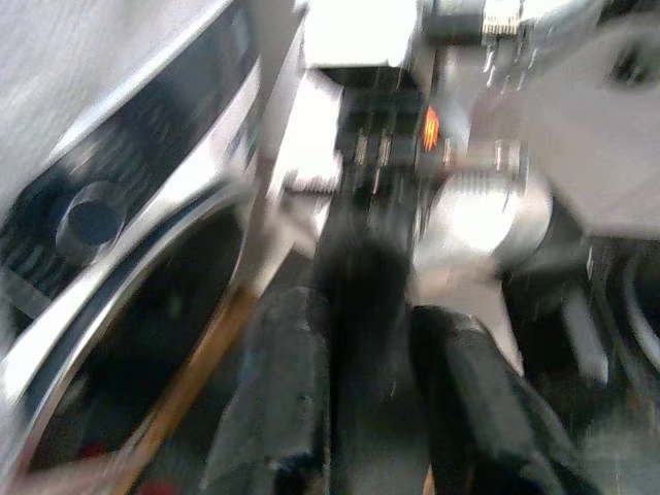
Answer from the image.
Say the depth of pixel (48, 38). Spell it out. One hundred eighty-five millimetres
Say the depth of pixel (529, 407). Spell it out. Sixty-two millimetres
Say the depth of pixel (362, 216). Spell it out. One hundred twenty-four millimetres
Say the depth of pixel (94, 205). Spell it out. Three hundred eleven millimetres
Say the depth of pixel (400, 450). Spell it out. Eighty-eight millimetres
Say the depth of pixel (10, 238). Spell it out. Two hundred thirty-six millimetres
